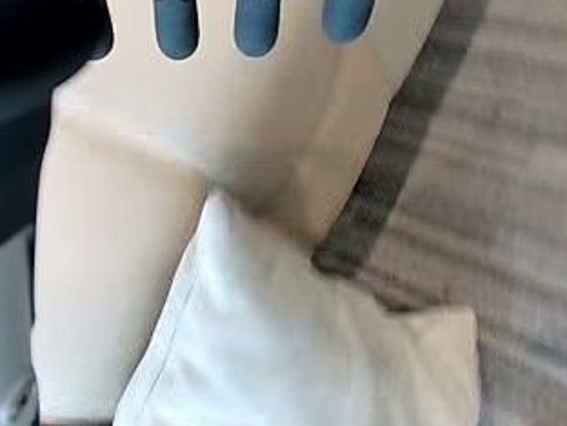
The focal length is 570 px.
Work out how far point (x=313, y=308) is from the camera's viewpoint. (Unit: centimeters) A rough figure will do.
Approximately 42 cm.
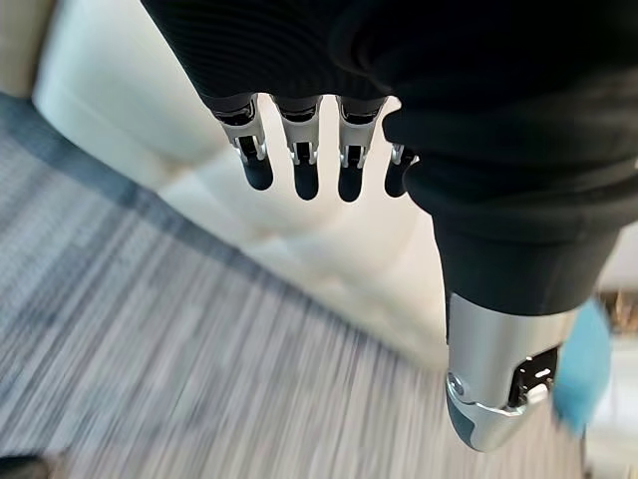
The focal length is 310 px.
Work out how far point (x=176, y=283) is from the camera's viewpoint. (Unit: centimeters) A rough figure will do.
Approximately 65 cm.
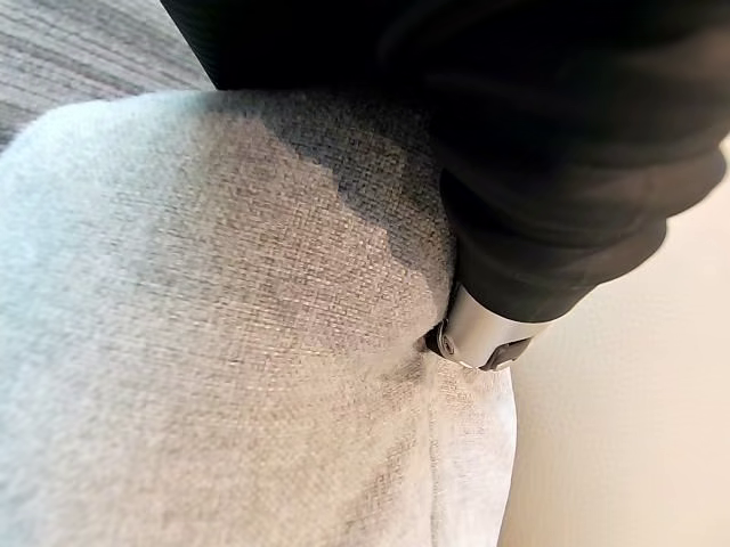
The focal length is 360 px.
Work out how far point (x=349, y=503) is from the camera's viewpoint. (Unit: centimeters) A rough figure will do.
Approximately 8 cm.
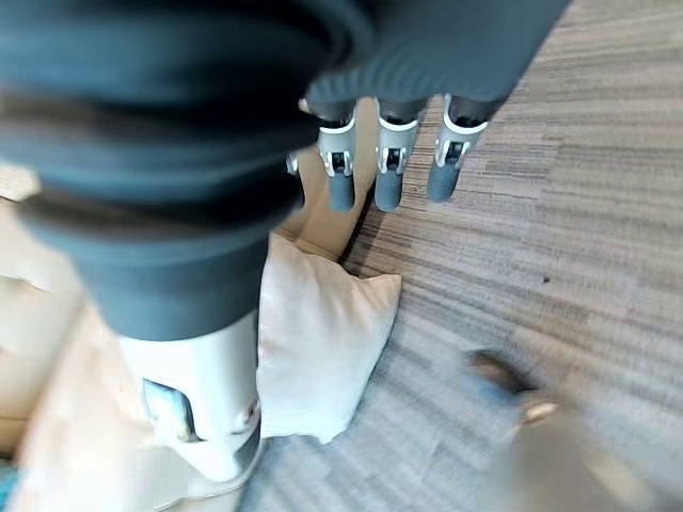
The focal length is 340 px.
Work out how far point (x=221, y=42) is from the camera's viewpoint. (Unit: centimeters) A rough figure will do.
Approximately 4 cm.
